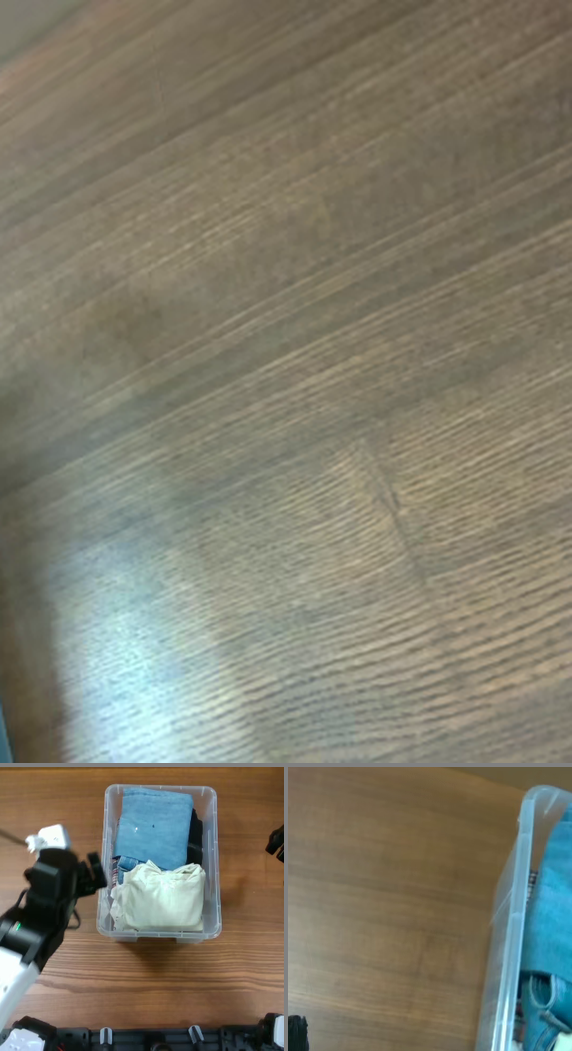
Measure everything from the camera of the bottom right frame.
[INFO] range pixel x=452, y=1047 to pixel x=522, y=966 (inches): 4.7
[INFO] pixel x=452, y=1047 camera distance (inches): 12.3
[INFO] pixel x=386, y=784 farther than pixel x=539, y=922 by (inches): 7.6
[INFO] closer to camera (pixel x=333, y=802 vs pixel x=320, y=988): pixel x=320, y=988
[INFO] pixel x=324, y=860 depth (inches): 15.6
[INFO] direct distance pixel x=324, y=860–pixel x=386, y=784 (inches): 6.0
